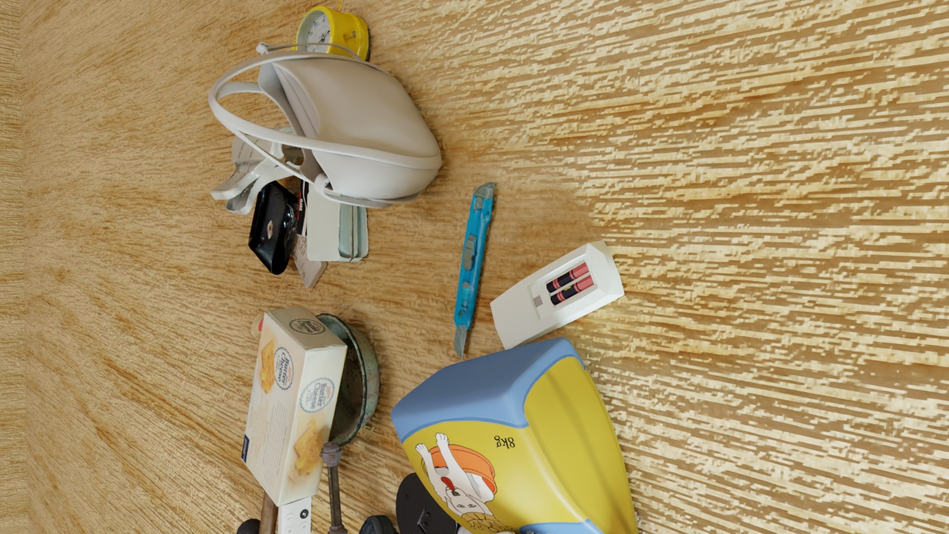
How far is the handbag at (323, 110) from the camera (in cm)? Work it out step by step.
Endpoints: (242, 62), (431, 182)
Actual span ≈ 22.2 cm
Apparent span = √((431 − 242)² + (182 − 62)²) = 224 px
Focal length ≈ 680 px
Distance = focal length × actual span ÷ apparent span = 680 × 22.2 ÷ 224 = 67.4 cm
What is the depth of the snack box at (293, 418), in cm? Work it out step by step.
Endpoints: (306, 309), (277, 505)
Actual span ≈ 23.5 cm
Apparent span = √((306 − 277)² + (505 − 309)²) = 198 px
Distance = focal length × actual span ÷ apparent span = 680 × 23.5 ÷ 198 = 80.7 cm
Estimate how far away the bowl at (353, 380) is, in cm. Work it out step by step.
Endpoints: (329, 313), (342, 446)
Actual span ≈ 16.0 cm
Apparent span = √((342 − 329)² + (446 − 313)²) = 134 px
Distance = focal length × actual span ÷ apparent span = 680 × 16.0 ÷ 134 = 81.2 cm
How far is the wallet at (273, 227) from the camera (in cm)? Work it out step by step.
Endpoints: (282, 186), (267, 269)
Actual span ≈ 11.5 cm
Apparent span = √((282 − 267)² + (269 − 186)²) = 84 px
Distance = focal length × actual span ÷ apparent span = 680 × 11.5 ÷ 84 = 93.1 cm
